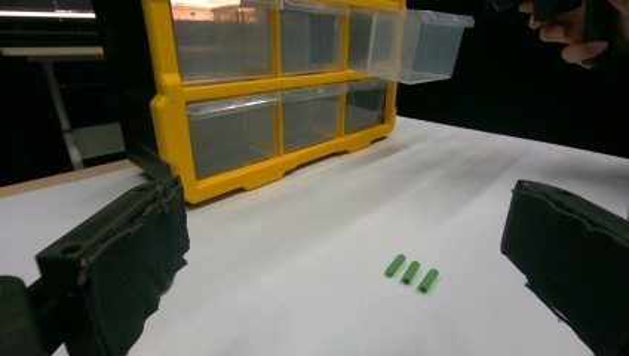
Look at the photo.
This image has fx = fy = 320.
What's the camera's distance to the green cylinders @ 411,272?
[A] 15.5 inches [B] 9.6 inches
B
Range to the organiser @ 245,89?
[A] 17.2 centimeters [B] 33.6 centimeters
B
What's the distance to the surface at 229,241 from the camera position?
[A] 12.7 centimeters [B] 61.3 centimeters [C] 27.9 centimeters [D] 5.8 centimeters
C
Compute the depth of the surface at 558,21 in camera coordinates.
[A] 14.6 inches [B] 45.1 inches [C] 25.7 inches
A
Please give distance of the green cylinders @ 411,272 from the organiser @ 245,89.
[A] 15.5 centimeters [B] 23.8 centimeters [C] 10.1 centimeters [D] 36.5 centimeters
B
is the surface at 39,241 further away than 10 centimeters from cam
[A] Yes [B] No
A
